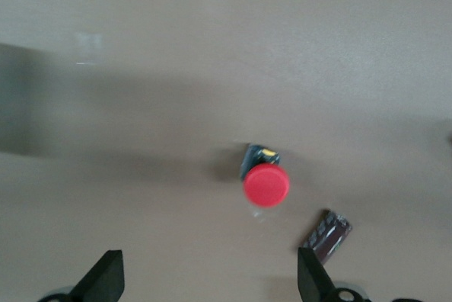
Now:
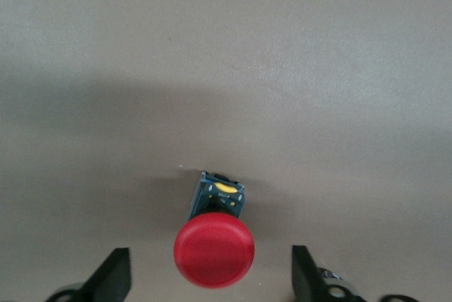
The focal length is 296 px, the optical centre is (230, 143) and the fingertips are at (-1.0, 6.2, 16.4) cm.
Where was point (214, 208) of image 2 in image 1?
[263, 163]
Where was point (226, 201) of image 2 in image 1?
[268, 160]
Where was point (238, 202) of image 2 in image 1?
[276, 161]
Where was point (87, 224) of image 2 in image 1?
[176, 180]
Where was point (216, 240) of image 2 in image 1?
[268, 179]
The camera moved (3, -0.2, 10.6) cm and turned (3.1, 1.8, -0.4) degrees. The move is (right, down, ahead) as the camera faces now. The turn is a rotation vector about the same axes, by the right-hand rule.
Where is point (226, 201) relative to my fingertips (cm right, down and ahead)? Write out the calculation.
Same point in image 1: (268, 160)
Lens distortion: small
With the camera's turn undone = (268, 160) rotated by (-3.1, -1.8, 0.4) degrees = (259, 176)
Parallax in x = 259 - 226 = 33 px
Pixels from centre = 259 - 230 = 29 px
Depth = (focal length · move right - pixels from centre · move ahead) / parallax = (296 · 3 - 29 · 10.6) / 33 = (888 - 307.4) / 33 = 580.6 / 33 = 17.6 cm
Right of the camera = (x - centre x) · depth / focal length = (226 - 230) · 17.6 / 296 = -0.2 cm
Down from the camera = (y - centre y) · depth / focal length = (201 - 143) · 17.6 / 296 = 3.4 cm
Offset = (right, down, depth) - fingertips = (-0.2, 3.4, 17.6) - (-1.0, 6.2, 16.4) = (0.8, -2.8, 1.2) cm
Between the fingers? no
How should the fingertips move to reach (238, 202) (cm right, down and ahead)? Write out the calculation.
Same point in image 1: (276, 161)
Lens distortion: small
With the camera's turn undone = (276, 161) rotated by (-3.1, -1.8, 0.4) degrees = (267, 177)
Parallax in x = 267 - 238 = 29 px
Pixels from centre = 267 - 230 = 37 px
Depth = (focal length · move right - pixels from centre · move ahead) / parallax = (296 · 3 - 37 · 10.6) / 29 = (888 - 392.2) / 29 = 495.8 / 29 = 17.1 cm
Right of the camera = (x - centre x) · depth / focal length = (238 - 230) · 17.1 / 296 = 0.5 cm
Down from the camera = (y - centre y) · depth / focal length = (202 - 143) · 17.1 / 296 = 3.4 cm
Offset = (right, down, depth) - fingertips = (0.5, 3.4, 17.1) - (-1.0, 6.2, 16.4) = (1.5, -2.8, 0.7) cm
Between the fingers? no
